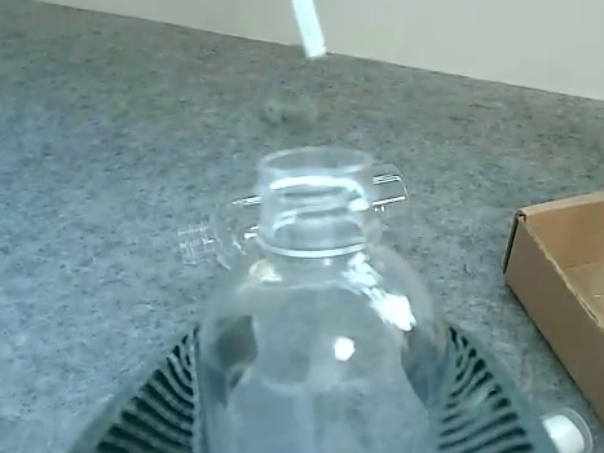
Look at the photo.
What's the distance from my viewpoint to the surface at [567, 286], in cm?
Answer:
22.4 centimeters
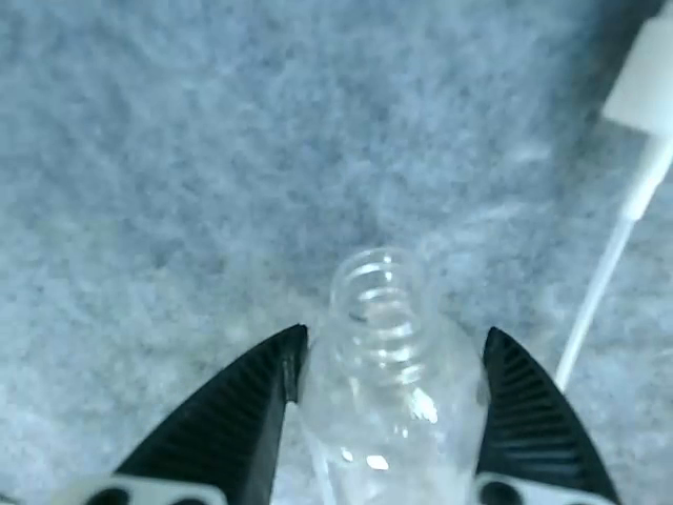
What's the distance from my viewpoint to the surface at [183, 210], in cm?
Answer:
11.9 centimeters
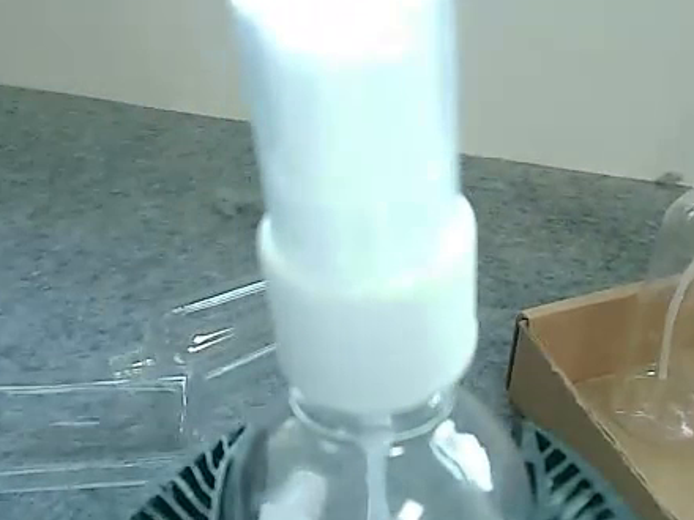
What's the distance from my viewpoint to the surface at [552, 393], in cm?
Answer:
24.8 centimeters
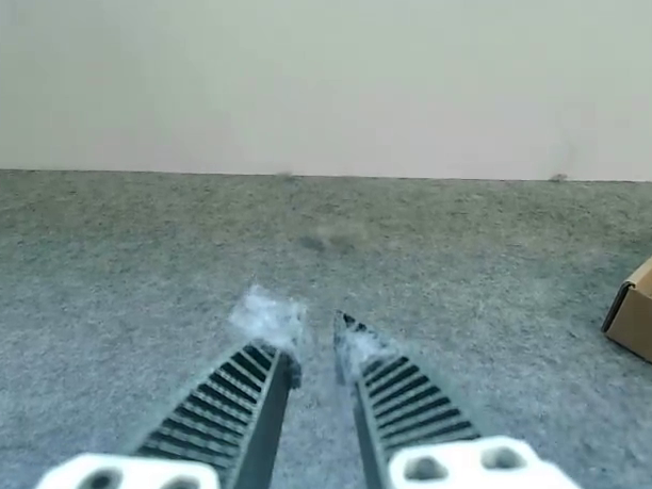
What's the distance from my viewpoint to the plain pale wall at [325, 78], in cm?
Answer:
40.9 centimeters
